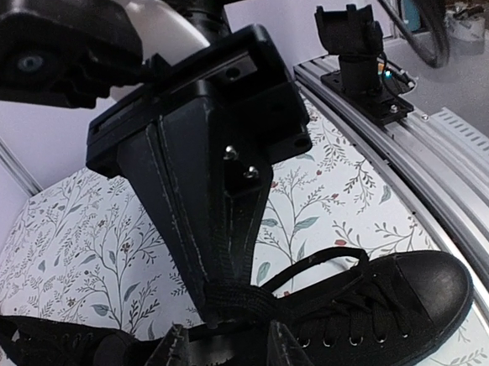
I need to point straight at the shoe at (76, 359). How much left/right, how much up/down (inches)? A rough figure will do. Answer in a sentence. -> For the TCP to aim directly at the shoe at (76, 359), the required in-plane correction is 5 inches to the left and 5 inches down.
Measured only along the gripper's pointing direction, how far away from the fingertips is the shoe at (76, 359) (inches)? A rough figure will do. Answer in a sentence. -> The axial distance from the jaws to the shoe at (76, 359) is 2 inches.
